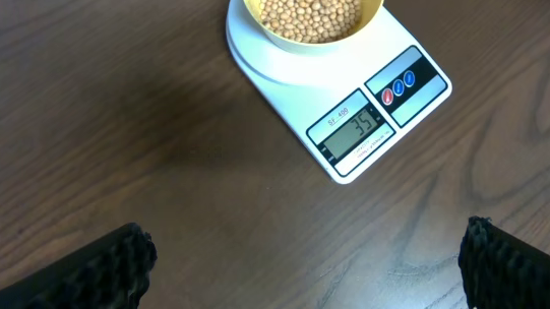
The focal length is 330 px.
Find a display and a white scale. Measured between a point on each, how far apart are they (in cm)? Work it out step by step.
Display: pixel (361, 124), depth ≈ 30.7 cm
White scale: pixel (352, 96), depth ≈ 30.9 cm
Gap across the image ≈ 2.8 cm
Depth gap = 30.9 − 30.7 = 0.2 cm
Total distance = √(gap across the image² + depth gap²) = √(2.8² + 0.2²) = 2.8 cm
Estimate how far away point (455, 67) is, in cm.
34.5
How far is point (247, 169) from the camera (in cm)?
31.0
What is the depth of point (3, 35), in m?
0.335
